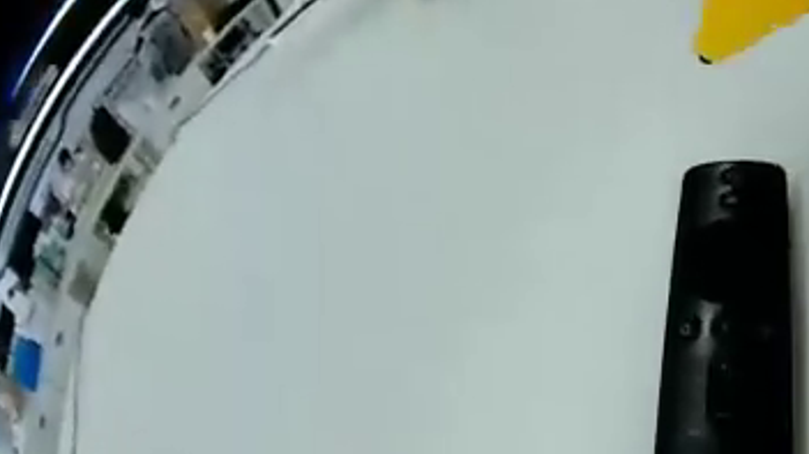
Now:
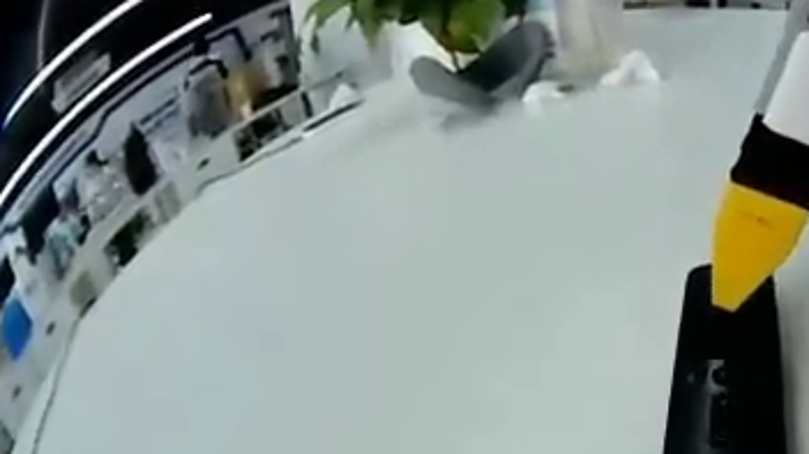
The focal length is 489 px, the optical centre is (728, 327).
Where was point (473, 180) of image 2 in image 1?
[465, 51]
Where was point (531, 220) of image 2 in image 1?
[539, 89]
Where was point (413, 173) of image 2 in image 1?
[396, 55]
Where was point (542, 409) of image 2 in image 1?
[590, 328]
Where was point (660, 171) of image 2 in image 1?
[681, 16]
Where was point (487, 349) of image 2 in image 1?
[514, 259]
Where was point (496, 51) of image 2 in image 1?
out of view
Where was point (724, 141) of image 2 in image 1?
out of view
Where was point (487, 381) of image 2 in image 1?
[521, 300]
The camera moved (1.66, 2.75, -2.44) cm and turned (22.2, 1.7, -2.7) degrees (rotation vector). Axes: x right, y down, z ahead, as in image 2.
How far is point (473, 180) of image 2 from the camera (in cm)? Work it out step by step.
Match in image 1: (465, 51)
Lens distortion: too large to triangulate
Depth: about 32.3 cm
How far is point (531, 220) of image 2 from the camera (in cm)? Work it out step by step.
Match in image 1: (539, 89)
Lens distortion: too large to triangulate
Depth: about 27.2 cm
